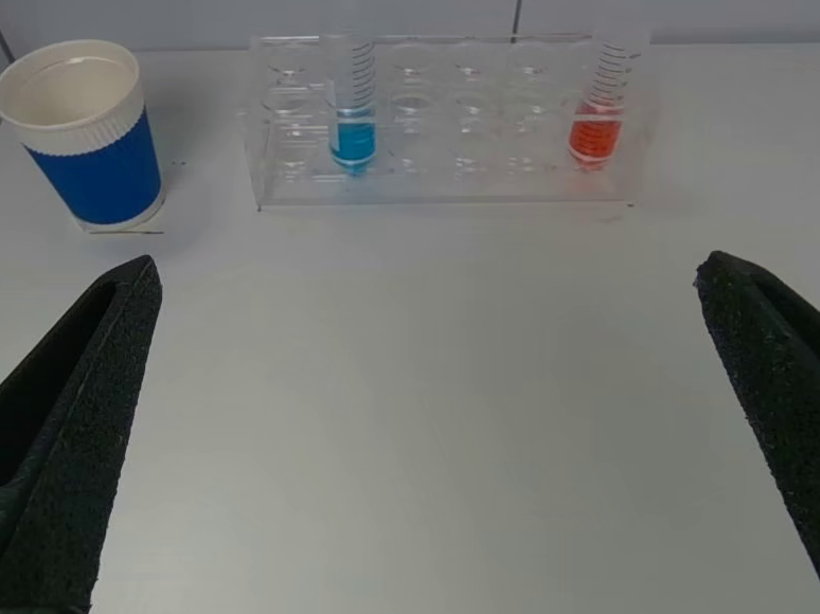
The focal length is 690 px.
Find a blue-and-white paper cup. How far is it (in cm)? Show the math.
Location: (69, 98)
Edges: (57, 44), (94, 229)
Size in pixels = sqrt((94 - 57)**2 + (229 - 44)**2) = 189 px
Actual size ~ 11.2 cm
Depth = focal length * actual size / size in pixels = 690 * 11.2 / 189 = 40.9 cm
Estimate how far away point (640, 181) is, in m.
0.465
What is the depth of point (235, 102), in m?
0.537
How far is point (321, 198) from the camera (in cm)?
45.7
